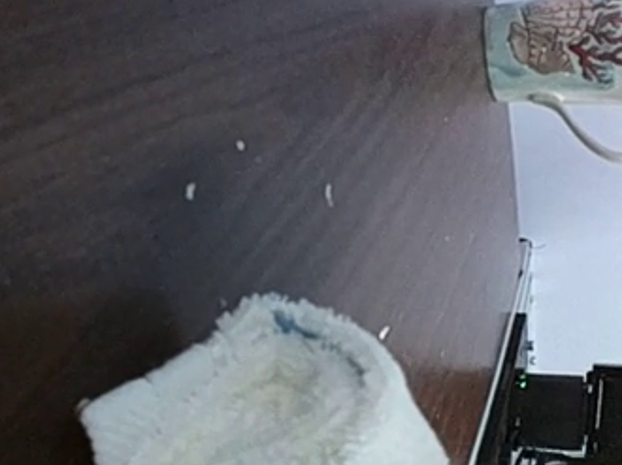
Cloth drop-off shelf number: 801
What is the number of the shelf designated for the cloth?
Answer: Shelf number 801.
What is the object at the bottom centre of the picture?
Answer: It is a fluffy white cloth that resembles a towel.
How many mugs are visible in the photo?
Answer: There is one mug visible.
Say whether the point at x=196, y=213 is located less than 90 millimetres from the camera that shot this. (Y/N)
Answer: N
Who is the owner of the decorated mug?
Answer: The photo cannot show that.
